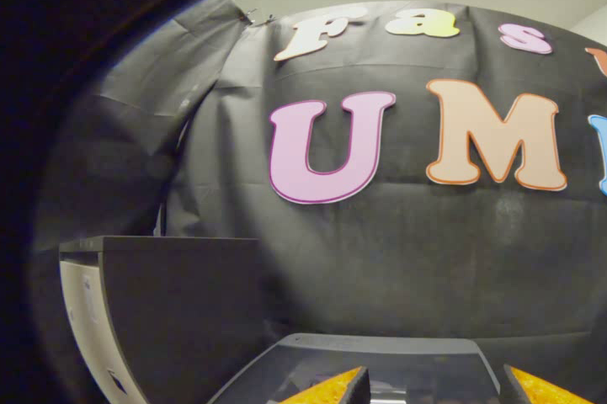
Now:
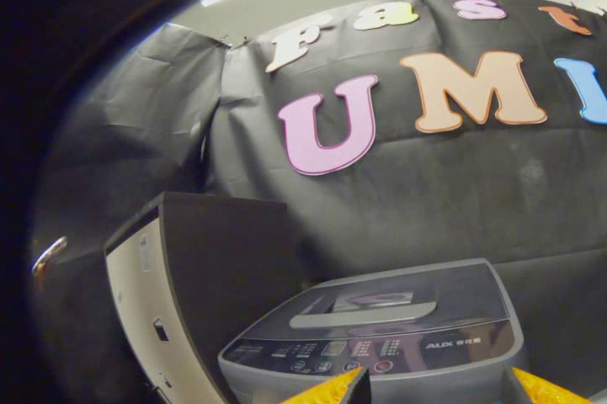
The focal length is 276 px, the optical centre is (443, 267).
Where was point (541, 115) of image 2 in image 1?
[562, 182]
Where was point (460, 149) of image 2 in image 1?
[467, 207]
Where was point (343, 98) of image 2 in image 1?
[349, 114]
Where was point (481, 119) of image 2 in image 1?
[499, 176]
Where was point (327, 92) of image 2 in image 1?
[333, 101]
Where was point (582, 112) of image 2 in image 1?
[601, 183]
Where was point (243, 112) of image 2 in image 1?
[235, 103]
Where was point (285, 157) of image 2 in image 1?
[267, 172]
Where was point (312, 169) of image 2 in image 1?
[295, 195]
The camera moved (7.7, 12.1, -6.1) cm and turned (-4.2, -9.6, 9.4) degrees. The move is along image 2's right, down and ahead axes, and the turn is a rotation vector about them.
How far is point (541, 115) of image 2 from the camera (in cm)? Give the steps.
In image 1: (562, 182)
Lens distortion: too large to triangulate
Depth by eye ≈ 57.3 cm
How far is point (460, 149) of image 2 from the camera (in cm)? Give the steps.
In image 1: (467, 207)
Lens distortion: too large to triangulate
Depth by eye ≈ 60.0 cm
